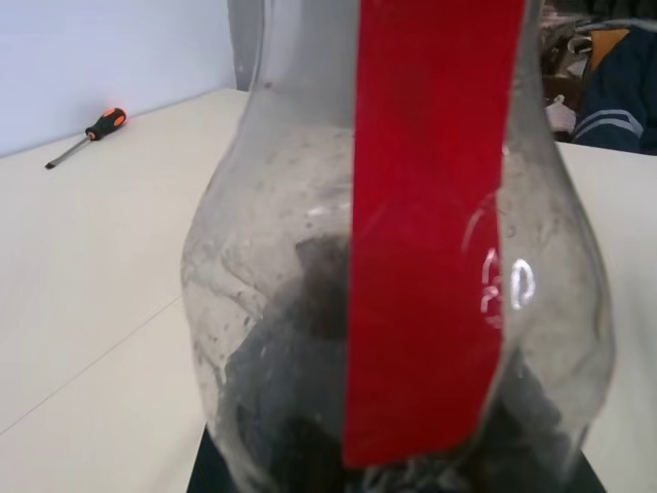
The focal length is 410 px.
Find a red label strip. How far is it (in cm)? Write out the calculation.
Location: (431, 227)
Opposite edges: (352, 229), (498, 237)
Apparent size = √((498 - 352)² + (237 - 229)²) = 146 px
Real size ≈ 2.5 cm
Distance = focal length · real size / apparent size = 410 · 2.5 / 146 = 7.0 cm
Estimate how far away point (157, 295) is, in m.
0.300
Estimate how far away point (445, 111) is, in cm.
6.5
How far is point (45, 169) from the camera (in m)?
0.493
